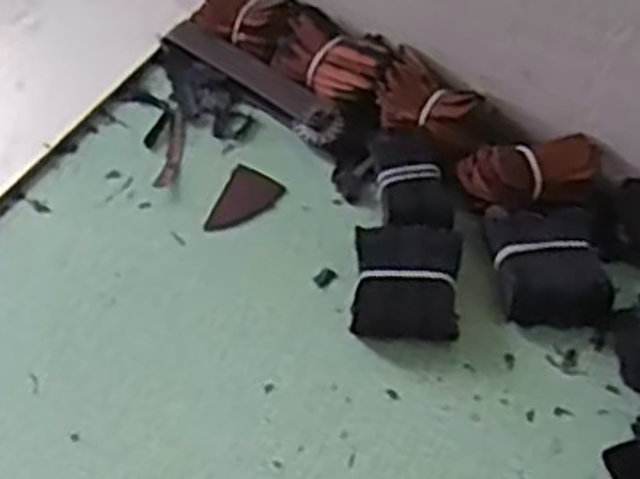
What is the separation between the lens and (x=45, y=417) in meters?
0.581

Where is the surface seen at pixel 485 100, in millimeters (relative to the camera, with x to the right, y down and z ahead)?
(103, -86, 641)

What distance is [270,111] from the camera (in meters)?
0.692

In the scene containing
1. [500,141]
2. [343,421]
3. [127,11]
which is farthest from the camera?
[127,11]

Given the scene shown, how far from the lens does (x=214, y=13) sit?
0.723 m

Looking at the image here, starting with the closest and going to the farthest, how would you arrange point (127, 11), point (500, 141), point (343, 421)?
point (343, 421), point (500, 141), point (127, 11)

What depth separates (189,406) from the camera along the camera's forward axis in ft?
1.903

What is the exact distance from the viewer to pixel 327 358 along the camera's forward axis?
1.934 ft

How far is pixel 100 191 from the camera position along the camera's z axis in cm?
66.9

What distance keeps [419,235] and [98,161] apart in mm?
222

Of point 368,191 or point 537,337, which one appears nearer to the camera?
point 537,337

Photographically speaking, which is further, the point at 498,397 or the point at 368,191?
the point at 368,191

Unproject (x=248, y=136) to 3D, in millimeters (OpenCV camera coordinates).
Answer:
(-47, -68, 689)

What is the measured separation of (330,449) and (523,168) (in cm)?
20.4

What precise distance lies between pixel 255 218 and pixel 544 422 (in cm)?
22.0

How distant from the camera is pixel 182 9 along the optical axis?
0.752 metres

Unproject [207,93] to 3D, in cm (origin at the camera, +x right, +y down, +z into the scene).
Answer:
(-7.6, -9.9, 70.7)

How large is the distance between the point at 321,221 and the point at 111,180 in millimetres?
142

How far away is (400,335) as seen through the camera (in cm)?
58.6

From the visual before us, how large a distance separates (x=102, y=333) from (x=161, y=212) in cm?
9.1

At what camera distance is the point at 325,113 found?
67.5 centimetres

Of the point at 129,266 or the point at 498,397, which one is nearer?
the point at 498,397

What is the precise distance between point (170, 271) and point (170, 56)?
6.86 inches
